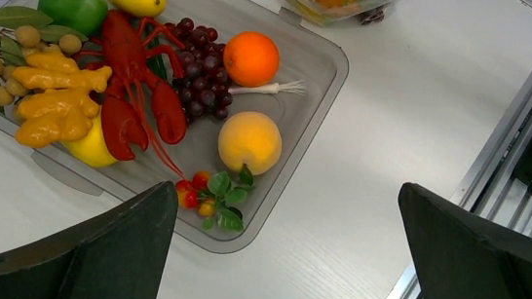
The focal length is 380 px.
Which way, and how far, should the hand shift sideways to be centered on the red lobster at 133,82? left 19.7 centimeters
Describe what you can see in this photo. A grey tray on a white surface holds a mix of colourful food items that look like toys or models, including a shellfish, fruit and some leafy sprigs. Two dark gripper fingers reach in from the lower left and lower right. Part of another container shows at the top edge, and there is a dark metal frame at the right.
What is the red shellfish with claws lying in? A grey tray
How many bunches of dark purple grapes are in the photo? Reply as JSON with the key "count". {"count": 1}
